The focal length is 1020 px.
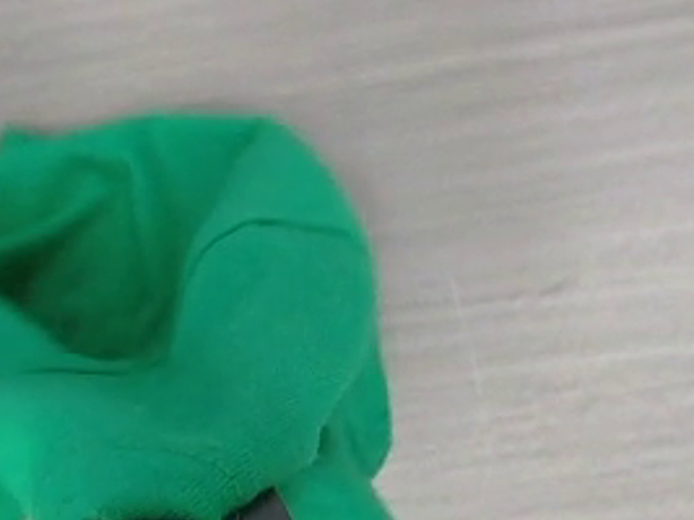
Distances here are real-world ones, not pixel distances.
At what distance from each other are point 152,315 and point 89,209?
0.05 metres

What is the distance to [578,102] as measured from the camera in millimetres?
454

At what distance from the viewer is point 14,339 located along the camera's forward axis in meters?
0.40

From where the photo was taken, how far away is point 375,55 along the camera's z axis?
452mm

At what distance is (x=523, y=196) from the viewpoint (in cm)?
45.2

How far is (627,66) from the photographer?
1.492 feet

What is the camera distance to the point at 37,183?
0.43m

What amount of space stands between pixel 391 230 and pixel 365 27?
8.8 centimetres

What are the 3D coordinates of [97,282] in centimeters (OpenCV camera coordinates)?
(-10.8, 0.9, 43.3)

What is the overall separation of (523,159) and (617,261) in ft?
0.19

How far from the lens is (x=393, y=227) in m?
0.45

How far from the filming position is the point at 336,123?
450mm

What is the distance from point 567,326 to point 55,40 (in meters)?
0.26

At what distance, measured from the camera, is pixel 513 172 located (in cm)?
45.2

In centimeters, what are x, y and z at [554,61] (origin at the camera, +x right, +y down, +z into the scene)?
(8.7, -8.3, 45.4)

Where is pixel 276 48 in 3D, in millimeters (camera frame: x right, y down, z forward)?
(-31, -91, 450)

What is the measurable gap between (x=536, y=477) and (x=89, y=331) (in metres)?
0.20

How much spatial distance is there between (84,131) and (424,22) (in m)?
0.15
